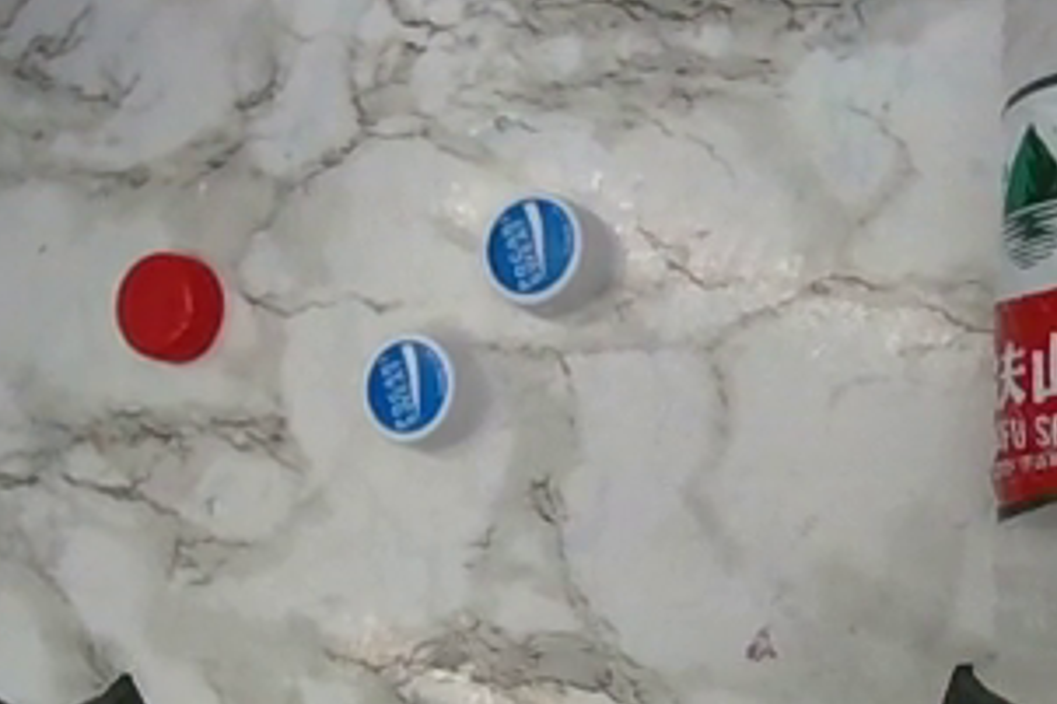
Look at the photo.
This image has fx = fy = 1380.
<question>After a horizontal mirror of the image, is the red cap at column 173, row 292 found to the right or left of the blue cap at column 414, row 373?</question>
<answer>right</answer>
<question>A person faces the camera. To push the blue cap at column 414, row 373 toward the red cap at column 173, row 292, which way should they slide it, their left or right?</question>
<answer>right</answer>
